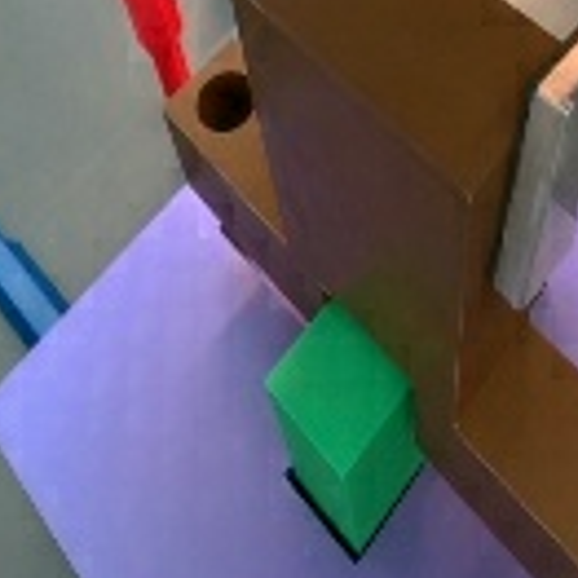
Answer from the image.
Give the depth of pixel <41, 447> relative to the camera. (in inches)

Approx. 10.0 inches

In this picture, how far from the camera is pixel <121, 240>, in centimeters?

Approx. 35.3 centimeters

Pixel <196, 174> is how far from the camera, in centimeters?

Approx. 24.5 centimeters

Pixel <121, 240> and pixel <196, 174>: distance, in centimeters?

Approx. 12.0 centimeters

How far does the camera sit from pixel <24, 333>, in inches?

Approx. 12.7 inches

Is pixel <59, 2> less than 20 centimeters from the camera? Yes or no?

No

